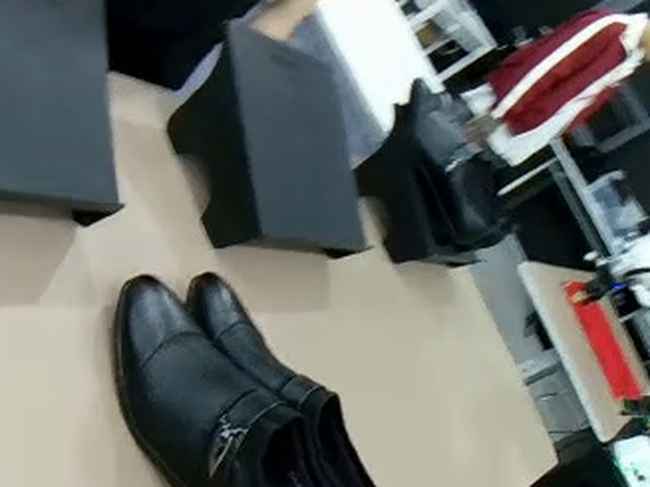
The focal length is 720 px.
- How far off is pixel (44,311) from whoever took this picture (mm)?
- 515 millimetres
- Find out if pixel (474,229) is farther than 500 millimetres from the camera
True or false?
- true
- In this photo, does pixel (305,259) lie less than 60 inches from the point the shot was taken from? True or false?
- true
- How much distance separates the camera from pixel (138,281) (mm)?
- 566 millimetres
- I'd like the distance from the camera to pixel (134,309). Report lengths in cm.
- 55.2 centimetres
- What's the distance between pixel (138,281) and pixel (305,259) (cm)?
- 32.1 centimetres
